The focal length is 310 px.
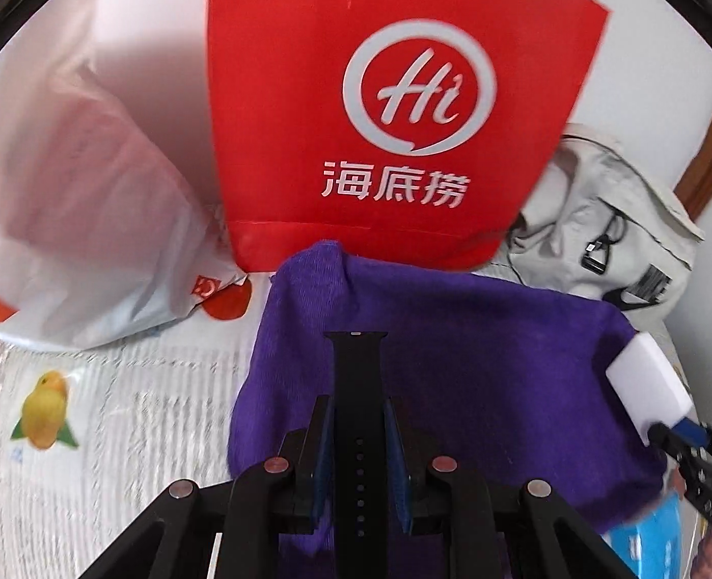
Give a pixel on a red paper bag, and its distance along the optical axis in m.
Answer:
[389, 114], 0.153 m

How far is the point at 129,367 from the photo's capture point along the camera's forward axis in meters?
0.174

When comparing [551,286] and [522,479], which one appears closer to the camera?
[522,479]

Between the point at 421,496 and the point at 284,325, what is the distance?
136 millimetres

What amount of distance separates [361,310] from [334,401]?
0.371 feet

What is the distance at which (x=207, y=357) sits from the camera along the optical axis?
0.193m

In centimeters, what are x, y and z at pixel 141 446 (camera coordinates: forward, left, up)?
(14.5, 13.7, -9.4)

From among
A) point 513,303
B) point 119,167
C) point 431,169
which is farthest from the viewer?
point 513,303

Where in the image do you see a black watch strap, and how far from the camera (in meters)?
[358, 405], 0.113 meters

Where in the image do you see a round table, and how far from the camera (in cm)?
[124, 420], 15.1 cm

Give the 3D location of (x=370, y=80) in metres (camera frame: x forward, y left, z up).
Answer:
(0.136, -0.007, 0.109)

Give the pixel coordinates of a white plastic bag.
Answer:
[73,201]

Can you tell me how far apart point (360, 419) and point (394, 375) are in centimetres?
9.8

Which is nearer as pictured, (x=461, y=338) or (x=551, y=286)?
(x=461, y=338)

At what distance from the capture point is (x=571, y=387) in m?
0.222

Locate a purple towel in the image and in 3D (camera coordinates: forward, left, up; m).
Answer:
[465, 358], at (0.222, -0.083, -0.051)

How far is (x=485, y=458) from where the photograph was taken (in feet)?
0.567

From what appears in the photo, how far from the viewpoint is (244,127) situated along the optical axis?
0.493ft

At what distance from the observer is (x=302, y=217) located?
207 mm

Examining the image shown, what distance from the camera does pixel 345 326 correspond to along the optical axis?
0.217 meters

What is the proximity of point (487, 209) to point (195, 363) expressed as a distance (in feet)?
0.772

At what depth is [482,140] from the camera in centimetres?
16.9
